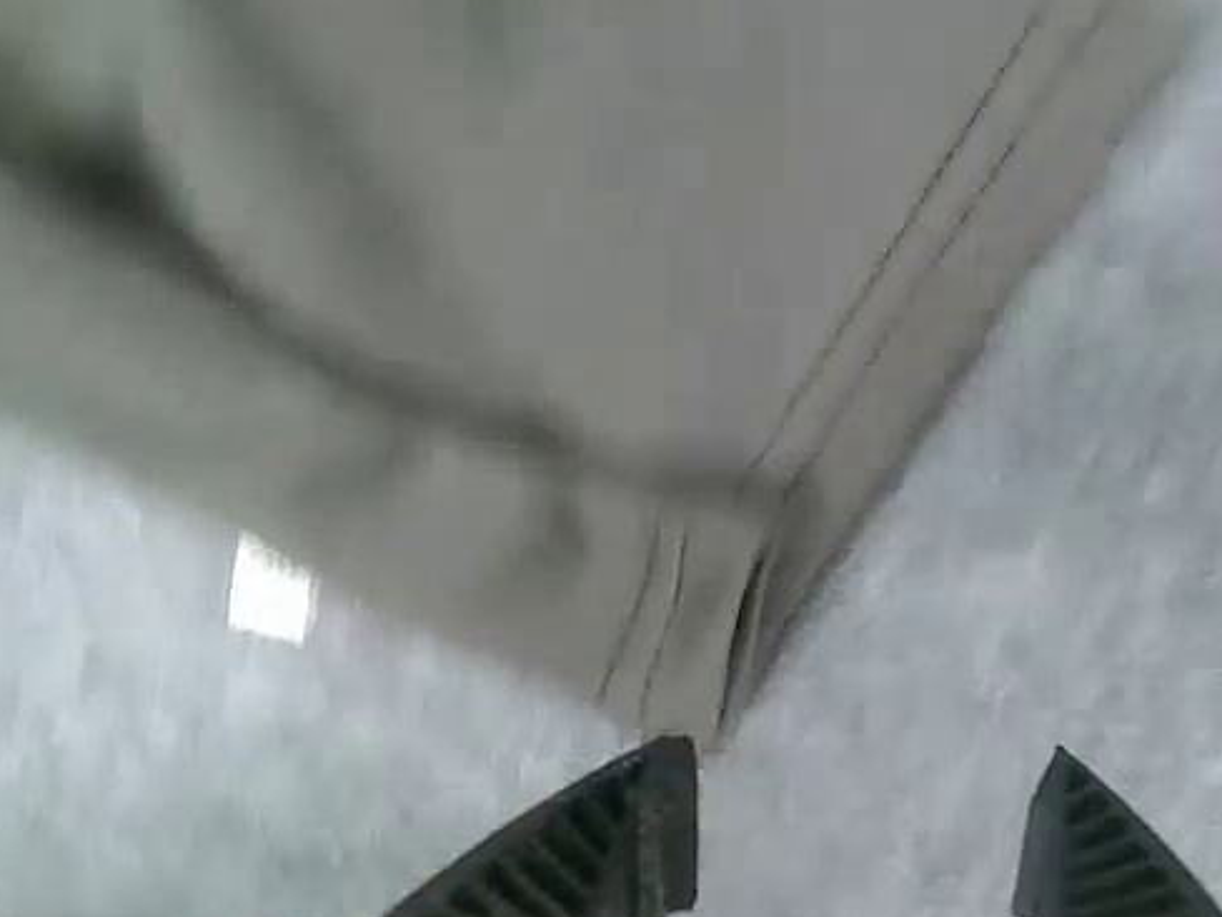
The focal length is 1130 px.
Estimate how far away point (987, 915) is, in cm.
22.3
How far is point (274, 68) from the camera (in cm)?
16.6
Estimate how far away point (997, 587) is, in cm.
19.9
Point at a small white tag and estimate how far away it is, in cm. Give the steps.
Pixel: (271, 592)
Edge pixels: (231, 579), (315, 603)
Size in the image = √((315 − 231)² + (603 − 579)²) = 87 px
Physical size ≈ 1.5 cm
Depth = focal length × physical size / size in the image = 1130 × 1.5 / 87 = 19.5 cm
